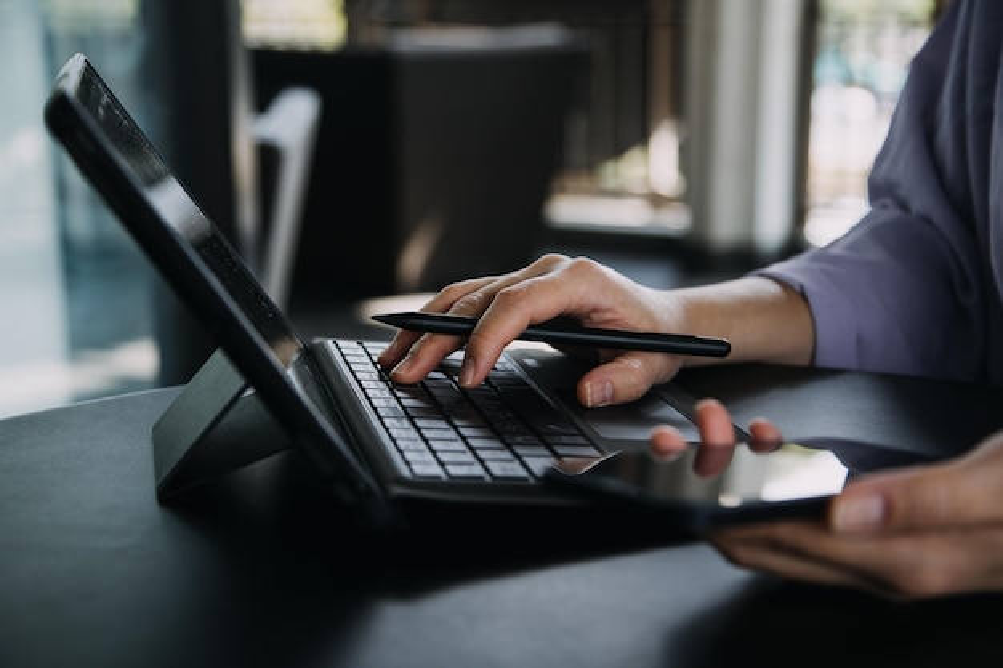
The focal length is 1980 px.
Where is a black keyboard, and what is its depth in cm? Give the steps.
Pixel: (468, 422)
Edge pixels: (340, 351), (600, 454)
Size in the image = √((600 - 340)² + (454 - 351)²) = 280 px
Real size ≈ 10.8 cm
Depth = focal length · real size / size in the image = 1980 · 10.8 / 280 = 76.4 cm
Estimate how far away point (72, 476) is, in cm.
76.4
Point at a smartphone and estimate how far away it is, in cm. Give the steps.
Pixel: (710, 492)
Edge pixels: (547, 482), (845, 482)
Size in the image = 845 - 547 = 298 px
Real size ≈ 9.9 cm
Depth = focal length · real size / size in the image = 1980 · 9.9 / 298 = 65.8 cm
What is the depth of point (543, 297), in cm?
83.9
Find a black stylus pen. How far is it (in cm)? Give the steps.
Pixel: (569, 334)
Edge pixels: (374, 317), (729, 350)
Size in the image = √((729 - 374)² + (350 - 317)²) = 357 px
Real size ≈ 15.1 cm
Depth = focal length · real size / size in the image = 1980 · 15.1 / 357 = 83.7 cm
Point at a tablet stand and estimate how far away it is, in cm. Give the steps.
Pixel: (212, 430)
Edge pixels: (157, 481), (253, 391)
Size in the image = √((253 - 157)² + (481 - 391)²) = 132 px
Real size ≈ 5.0 cm
Depth = focal length · real size / size in the image = 1980 · 5.0 / 132 = 75.0 cm
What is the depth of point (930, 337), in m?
0.992
